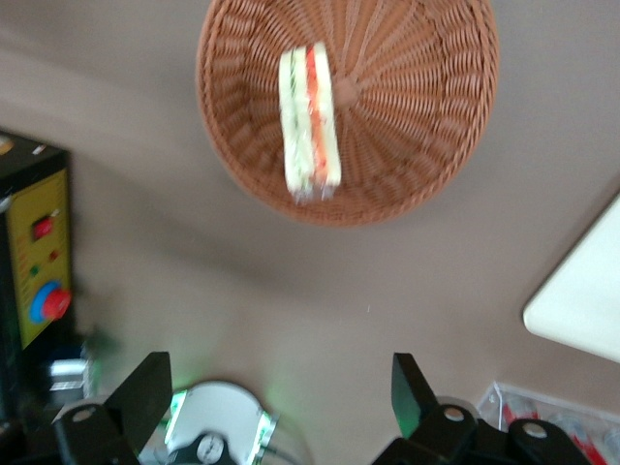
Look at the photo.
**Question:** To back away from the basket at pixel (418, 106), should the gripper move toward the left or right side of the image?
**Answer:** Left.

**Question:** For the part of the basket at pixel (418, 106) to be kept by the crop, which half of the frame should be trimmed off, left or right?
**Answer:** Left.

